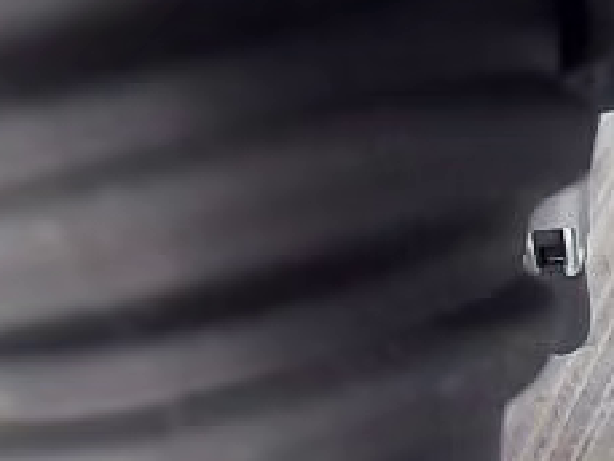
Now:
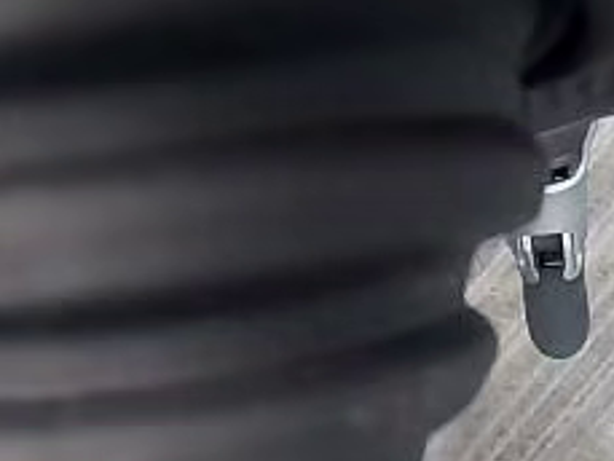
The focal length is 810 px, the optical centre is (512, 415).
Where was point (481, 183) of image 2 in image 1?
on the gripper
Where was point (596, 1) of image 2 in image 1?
on the gripper
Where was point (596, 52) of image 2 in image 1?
on the gripper
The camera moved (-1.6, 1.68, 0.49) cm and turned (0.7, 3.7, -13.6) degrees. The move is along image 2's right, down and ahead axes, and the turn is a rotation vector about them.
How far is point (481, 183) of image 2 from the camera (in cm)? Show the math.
In image 1: it moves with the camera, so can't triangulate
Depth: about 6.0 cm
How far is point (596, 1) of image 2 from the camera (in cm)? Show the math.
In image 1: it moves with the camera, so can't triangulate
Depth: about 6.8 cm
